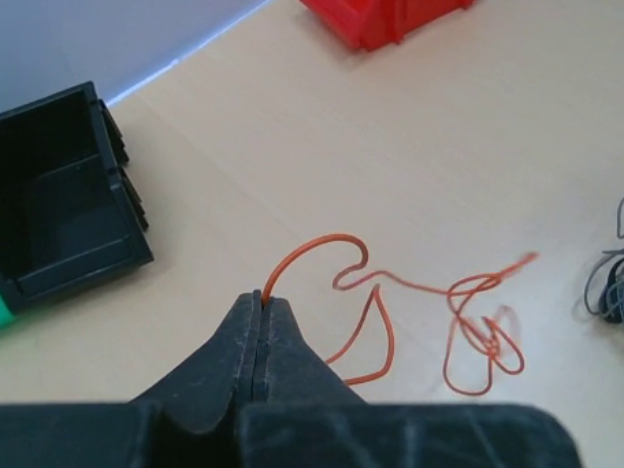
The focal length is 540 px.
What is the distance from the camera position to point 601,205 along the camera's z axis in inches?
17.09

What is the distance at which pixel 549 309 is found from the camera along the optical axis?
1.281 ft

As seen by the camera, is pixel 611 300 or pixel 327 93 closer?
pixel 611 300

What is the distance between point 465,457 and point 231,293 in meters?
0.405

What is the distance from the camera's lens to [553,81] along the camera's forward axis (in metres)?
0.515

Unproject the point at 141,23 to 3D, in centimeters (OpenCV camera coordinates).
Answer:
(-18.0, -22.2, 56.0)

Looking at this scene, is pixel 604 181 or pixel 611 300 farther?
pixel 604 181

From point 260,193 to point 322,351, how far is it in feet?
0.528

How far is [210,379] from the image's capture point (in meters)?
0.086

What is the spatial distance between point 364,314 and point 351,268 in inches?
1.61

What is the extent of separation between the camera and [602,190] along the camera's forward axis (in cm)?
44.1

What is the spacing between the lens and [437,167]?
0.475 meters

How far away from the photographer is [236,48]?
1.983ft

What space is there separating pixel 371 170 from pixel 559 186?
0.155 m

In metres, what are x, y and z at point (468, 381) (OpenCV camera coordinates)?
(0.107, 0.101, 0.368)

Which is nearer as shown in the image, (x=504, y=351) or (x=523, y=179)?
(x=504, y=351)

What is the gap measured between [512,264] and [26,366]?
15.32 inches

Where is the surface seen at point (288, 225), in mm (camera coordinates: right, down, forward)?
(-21, -7, 459)

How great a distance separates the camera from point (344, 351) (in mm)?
391

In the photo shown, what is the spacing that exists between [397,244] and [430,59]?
226mm

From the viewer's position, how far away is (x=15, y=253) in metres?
0.436

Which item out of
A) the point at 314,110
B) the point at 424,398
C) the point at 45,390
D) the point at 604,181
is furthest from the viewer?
the point at 314,110

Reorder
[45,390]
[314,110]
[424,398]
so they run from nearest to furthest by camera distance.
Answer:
[424,398], [45,390], [314,110]
